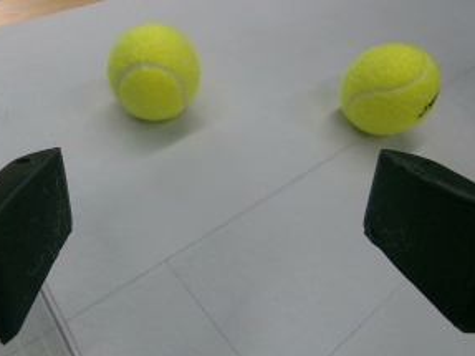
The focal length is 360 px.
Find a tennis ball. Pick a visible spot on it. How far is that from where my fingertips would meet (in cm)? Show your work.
Where the fingertips would meet: at (210, 183), depth: about 10.8 cm
Tennis ball: at (391, 81), depth: about 24.2 cm
Ahead = object depth - fingertip depth = 24.2 - 10.8 = 13.4 cm
Right of the fingertips: about 12.8 cm
Down from the fingertips: about -7.5 cm
Distance = sqrt(ahead^2 + right^2 + down^2) = sqrt(13.4^2 + 12.8^2 + (-7.5)^2) = 20.0 cm
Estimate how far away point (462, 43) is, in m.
0.40
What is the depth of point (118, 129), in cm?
26.9
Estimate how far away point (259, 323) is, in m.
0.19
